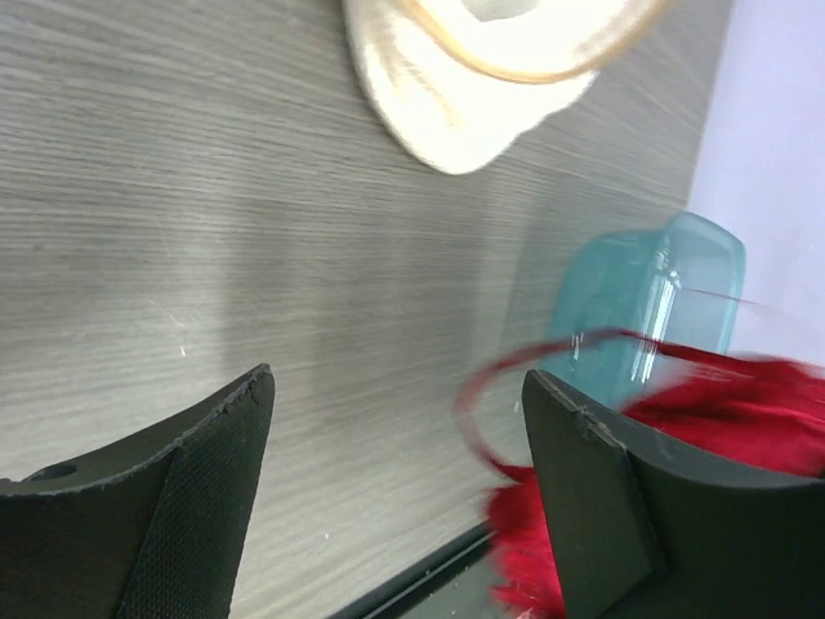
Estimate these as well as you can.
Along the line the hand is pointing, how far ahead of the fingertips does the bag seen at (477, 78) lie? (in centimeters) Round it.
13

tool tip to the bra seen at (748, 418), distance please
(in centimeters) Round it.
11

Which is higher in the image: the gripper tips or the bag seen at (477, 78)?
the bag seen at (477, 78)

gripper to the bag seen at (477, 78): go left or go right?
right

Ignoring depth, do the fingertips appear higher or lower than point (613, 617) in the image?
higher

